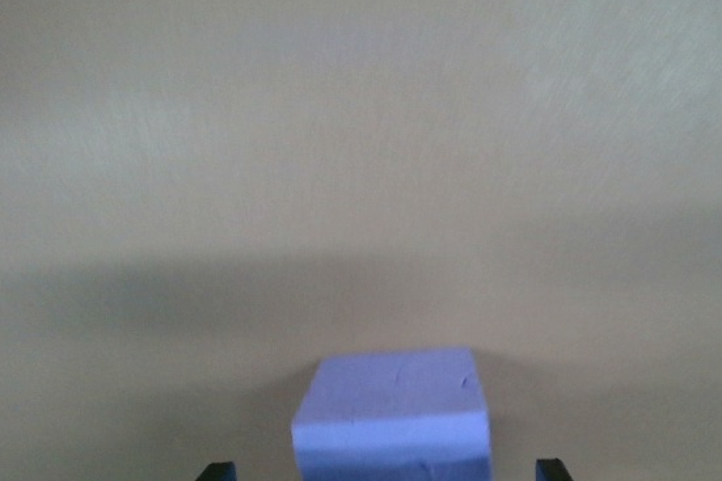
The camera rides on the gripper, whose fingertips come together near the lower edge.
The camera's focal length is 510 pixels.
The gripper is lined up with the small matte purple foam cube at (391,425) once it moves 0.1 inches right and 0.8 inches up.
